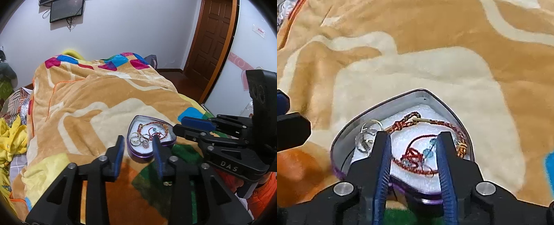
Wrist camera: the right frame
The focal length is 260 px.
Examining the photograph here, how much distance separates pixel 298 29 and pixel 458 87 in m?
0.41

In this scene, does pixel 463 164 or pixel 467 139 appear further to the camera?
pixel 467 139

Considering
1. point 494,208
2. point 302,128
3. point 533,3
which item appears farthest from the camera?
point 533,3

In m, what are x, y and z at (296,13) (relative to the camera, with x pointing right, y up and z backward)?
(-0.286, 0.232, -0.535)

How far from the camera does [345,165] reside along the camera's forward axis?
0.17 meters

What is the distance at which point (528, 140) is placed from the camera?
0.647 feet

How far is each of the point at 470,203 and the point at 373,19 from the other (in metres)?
0.28

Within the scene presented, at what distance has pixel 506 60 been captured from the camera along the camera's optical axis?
0.25 meters

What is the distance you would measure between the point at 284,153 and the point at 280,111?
0.07 m

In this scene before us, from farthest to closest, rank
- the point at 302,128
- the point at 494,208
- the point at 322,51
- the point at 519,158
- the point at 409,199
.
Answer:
the point at 322,51 → the point at 519,158 → the point at 409,199 → the point at 302,128 → the point at 494,208

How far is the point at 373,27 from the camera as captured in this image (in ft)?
0.98

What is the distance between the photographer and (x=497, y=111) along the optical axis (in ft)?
0.72

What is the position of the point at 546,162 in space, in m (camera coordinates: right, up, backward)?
(0.104, -0.042, -0.183)

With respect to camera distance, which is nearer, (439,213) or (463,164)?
(463,164)

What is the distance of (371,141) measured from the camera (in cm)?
19.5

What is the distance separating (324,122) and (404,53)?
112 millimetres

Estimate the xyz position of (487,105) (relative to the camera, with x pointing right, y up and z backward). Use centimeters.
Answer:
(6.5, 0.5, -22.5)

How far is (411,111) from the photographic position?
0.21 meters

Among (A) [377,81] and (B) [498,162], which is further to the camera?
(A) [377,81]

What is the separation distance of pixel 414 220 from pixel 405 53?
17.6 cm

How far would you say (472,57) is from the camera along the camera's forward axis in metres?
0.26

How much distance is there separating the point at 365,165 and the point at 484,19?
24.3 centimetres

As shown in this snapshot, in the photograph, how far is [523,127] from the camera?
20.5 centimetres
